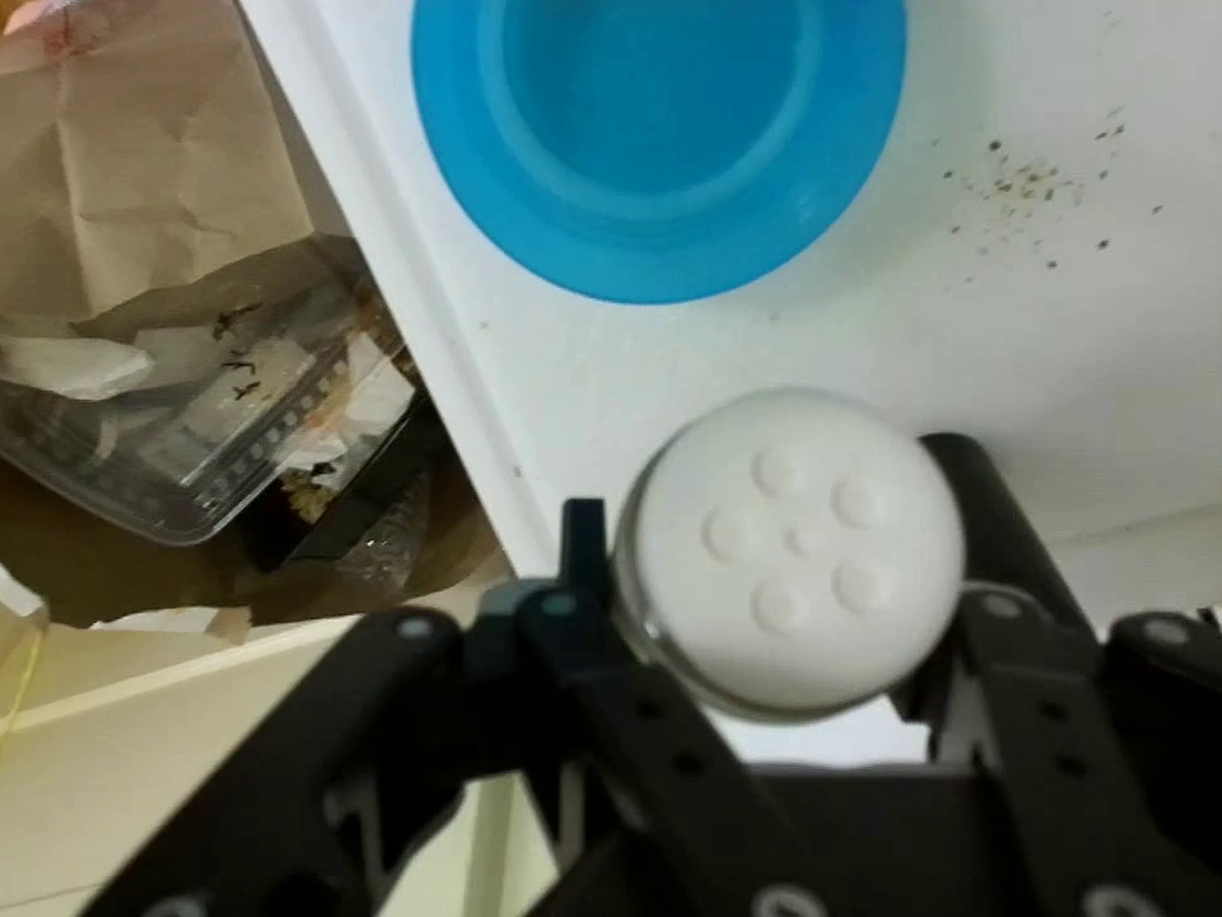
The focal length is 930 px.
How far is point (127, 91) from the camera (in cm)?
52.1
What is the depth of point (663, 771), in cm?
8.7
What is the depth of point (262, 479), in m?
0.576
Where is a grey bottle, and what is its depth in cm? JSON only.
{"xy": [798, 550], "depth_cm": 11.1}
